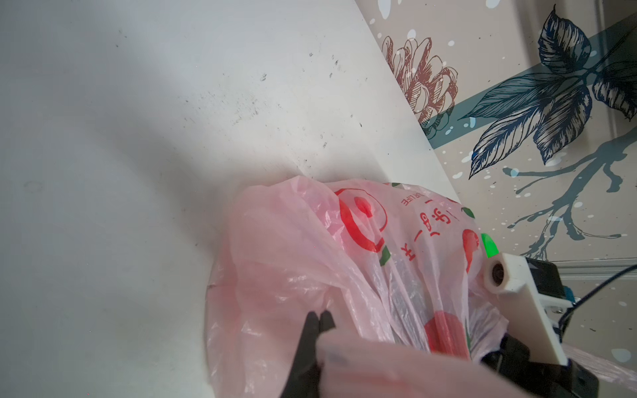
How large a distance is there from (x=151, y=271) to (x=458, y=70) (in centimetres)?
63.7

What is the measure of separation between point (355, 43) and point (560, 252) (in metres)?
0.890

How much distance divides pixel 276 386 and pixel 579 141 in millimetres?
768

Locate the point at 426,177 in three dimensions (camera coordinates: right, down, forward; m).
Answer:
(0.260, -0.037, 0.533)

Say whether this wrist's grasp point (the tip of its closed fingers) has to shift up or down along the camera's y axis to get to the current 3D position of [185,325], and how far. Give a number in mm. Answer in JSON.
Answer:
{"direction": "down", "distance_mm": 27}

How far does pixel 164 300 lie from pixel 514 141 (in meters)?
0.751

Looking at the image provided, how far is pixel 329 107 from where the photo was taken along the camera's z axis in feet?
1.016

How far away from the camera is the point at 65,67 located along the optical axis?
0.129m

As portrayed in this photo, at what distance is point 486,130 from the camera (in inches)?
22.37

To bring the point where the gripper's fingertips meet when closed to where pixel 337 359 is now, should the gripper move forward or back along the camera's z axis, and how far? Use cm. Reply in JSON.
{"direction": "back", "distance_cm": 2.6}

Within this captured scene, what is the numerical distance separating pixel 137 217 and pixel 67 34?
10.9 cm

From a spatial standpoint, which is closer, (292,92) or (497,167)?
(292,92)

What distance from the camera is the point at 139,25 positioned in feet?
0.530

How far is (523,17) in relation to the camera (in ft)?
1.375

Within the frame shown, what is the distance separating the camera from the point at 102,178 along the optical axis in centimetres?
12.9

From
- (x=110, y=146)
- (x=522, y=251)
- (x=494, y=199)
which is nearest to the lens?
(x=110, y=146)

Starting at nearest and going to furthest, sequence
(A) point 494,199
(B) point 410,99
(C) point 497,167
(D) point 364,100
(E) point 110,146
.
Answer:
1. (E) point 110,146
2. (D) point 364,100
3. (B) point 410,99
4. (C) point 497,167
5. (A) point 494,199

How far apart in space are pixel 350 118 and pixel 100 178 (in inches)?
11.69

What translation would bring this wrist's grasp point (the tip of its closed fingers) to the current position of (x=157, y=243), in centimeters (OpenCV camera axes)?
(-9.9, -2.2, 4.6)

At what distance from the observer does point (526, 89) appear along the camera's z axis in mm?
487

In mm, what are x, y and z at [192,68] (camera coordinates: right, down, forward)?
(-102, -96, 183)

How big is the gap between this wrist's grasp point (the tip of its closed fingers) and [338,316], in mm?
50

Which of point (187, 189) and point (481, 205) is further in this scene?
point (481, 205)

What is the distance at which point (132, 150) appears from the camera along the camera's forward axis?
0.464 ft

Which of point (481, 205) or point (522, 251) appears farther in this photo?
point (522, 251)

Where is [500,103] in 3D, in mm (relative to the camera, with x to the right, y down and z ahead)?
(425, -198, 520)

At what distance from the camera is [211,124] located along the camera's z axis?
0.182m
